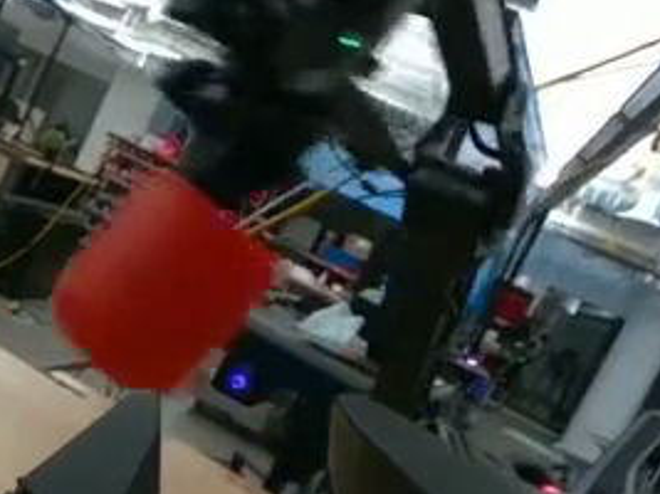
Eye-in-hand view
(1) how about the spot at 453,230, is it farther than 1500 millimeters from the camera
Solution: No
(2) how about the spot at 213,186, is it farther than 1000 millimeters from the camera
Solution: No
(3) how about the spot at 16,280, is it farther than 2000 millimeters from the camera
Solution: Yes
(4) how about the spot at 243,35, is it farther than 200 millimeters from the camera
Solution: Yes
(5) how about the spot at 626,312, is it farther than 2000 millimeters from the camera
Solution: Yes
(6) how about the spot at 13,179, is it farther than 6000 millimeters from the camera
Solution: No
